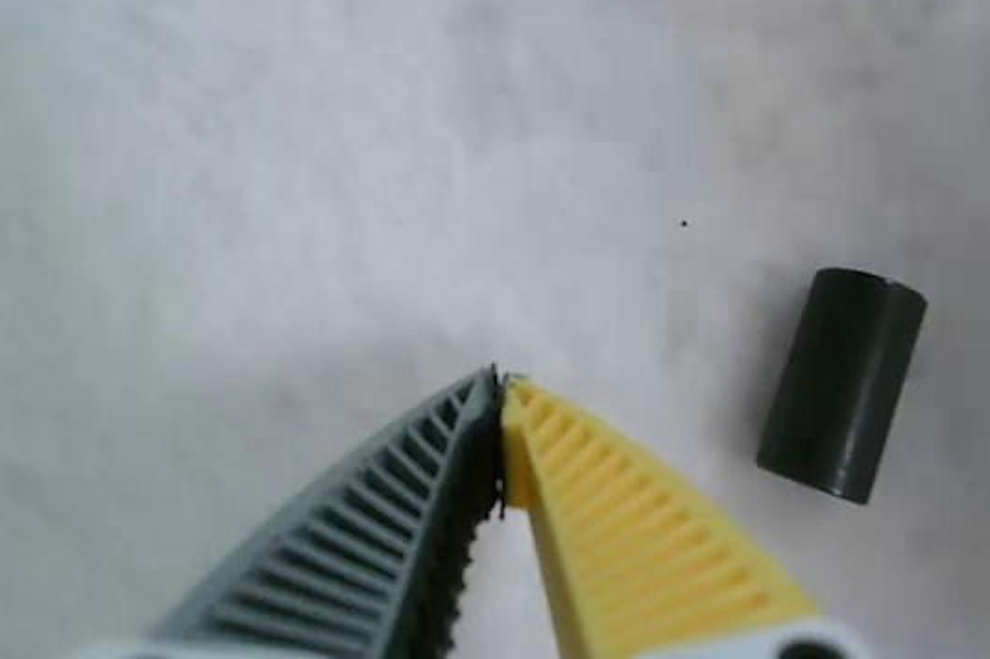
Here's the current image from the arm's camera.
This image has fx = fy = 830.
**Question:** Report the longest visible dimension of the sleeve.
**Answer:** 3.4 cm

